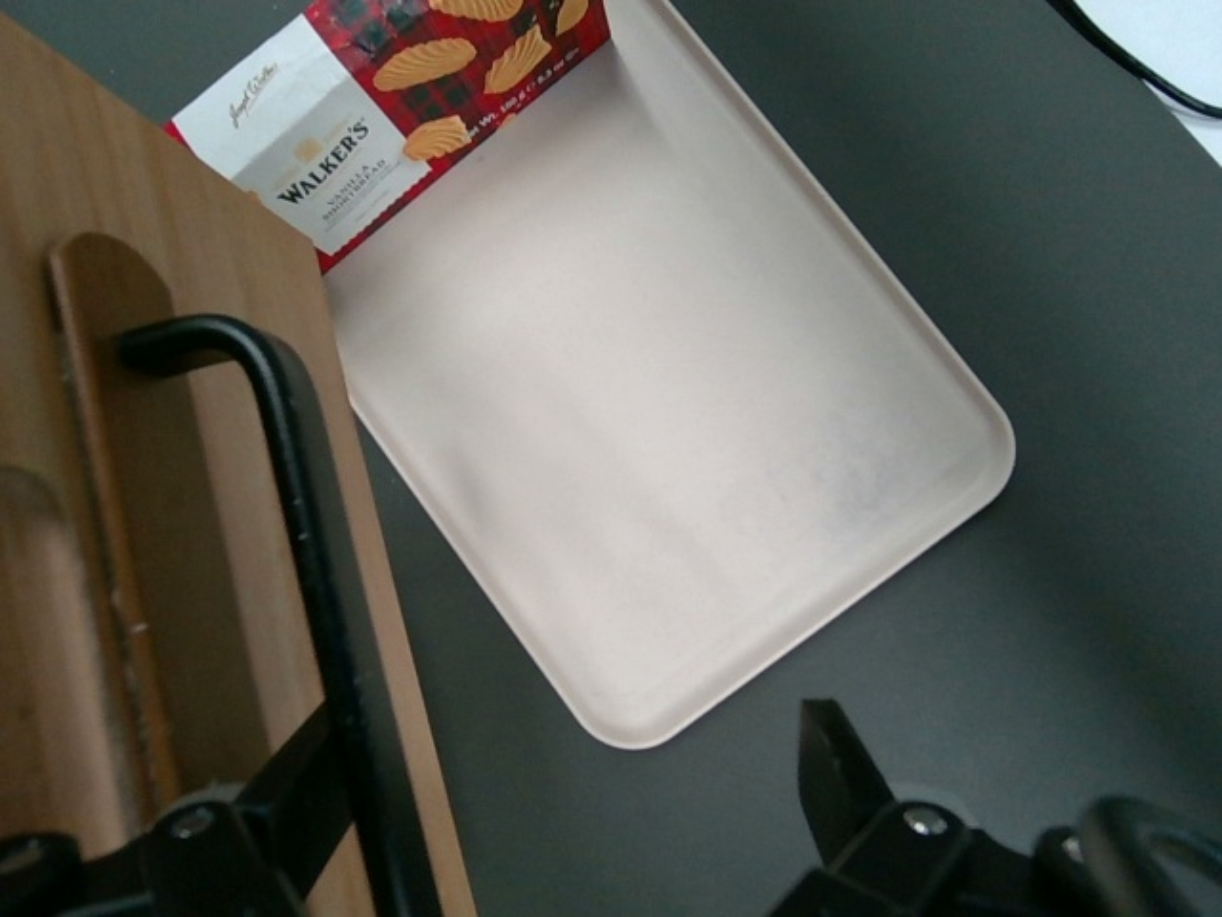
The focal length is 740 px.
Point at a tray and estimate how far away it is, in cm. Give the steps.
Position in the image: (680, 421)
Edges: (466, 160), (832, 618)
Size in the image = sqrt((832 - 466)^2 + (618 - 160)^2) = 586 px
Real size: about 31.5 cm
Distance from the camera = focal length * real size / size in the image = 740 * 31.5 / 586 = 39.8 cm
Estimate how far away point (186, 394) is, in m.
0.165
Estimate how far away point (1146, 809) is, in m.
0.357
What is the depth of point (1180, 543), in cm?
36.4
